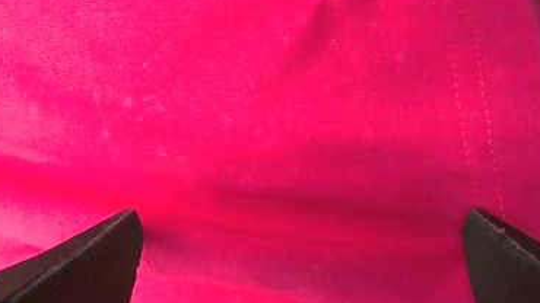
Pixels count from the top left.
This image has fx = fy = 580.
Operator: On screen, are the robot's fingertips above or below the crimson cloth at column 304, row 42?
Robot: below
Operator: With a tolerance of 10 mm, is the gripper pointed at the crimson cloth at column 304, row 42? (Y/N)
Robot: N
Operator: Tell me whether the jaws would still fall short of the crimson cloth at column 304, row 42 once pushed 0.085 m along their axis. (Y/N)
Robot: N
